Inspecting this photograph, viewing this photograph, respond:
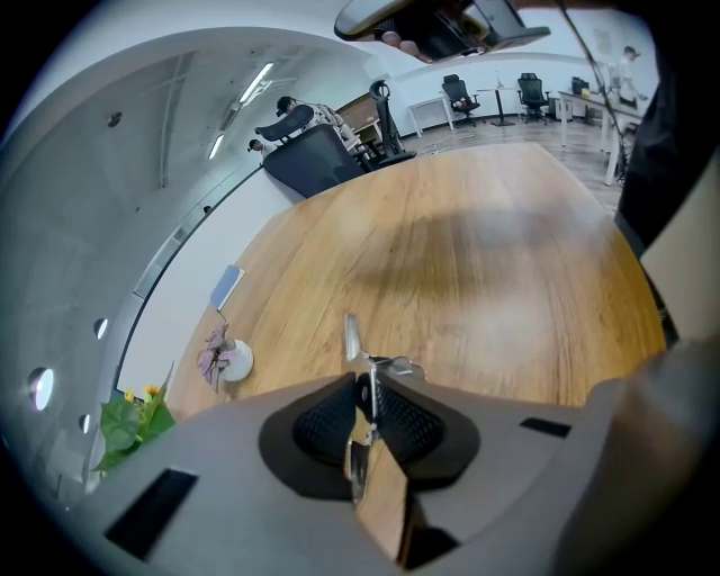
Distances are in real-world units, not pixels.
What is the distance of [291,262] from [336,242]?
0.113 m

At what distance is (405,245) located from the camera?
0.701ft

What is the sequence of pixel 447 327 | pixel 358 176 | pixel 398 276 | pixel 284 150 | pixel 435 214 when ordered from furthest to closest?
pixel 358 176, pixel 284 150, pixel 435 214, pixel 398 276, pixel 447 327

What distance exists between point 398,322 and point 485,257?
113 mm

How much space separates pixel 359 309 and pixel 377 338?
4.2 cm

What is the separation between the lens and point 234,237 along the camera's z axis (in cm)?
60.2

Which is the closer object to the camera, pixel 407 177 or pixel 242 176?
pixel 407 177

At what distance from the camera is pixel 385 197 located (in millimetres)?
314

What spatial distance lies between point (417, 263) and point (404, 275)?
2.1 cm

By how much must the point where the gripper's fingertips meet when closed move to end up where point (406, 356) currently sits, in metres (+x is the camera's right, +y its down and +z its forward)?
(0.032, 0.006, 0.029)

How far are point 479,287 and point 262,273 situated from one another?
43.5 cm

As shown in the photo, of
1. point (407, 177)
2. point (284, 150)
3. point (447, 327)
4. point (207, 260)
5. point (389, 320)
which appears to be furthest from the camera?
point (284, 150)

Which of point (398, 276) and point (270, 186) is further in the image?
point (270, 186)

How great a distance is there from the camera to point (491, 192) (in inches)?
7.54

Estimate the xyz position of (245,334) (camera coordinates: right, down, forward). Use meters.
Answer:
(-0.215, 0.088, 0.277)

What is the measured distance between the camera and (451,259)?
170 mm

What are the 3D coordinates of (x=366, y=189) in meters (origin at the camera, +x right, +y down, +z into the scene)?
(0.014, -0.242, 0.382)

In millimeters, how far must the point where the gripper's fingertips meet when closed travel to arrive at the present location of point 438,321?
73

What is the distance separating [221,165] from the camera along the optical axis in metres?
3.479

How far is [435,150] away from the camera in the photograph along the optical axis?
194.6 centimetres

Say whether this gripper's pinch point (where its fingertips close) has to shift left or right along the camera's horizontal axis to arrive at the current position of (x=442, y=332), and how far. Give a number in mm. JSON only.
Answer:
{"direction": "right", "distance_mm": 63}

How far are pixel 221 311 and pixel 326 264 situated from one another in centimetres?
38.5

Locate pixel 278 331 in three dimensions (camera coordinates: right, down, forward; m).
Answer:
(-0.124, 0.066, 0.238)

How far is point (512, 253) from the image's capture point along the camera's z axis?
0.448 feet

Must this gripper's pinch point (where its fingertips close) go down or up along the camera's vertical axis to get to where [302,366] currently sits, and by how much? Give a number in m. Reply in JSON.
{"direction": "down", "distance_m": 0.038}

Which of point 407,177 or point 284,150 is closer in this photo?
point 407,177

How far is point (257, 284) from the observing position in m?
0.371
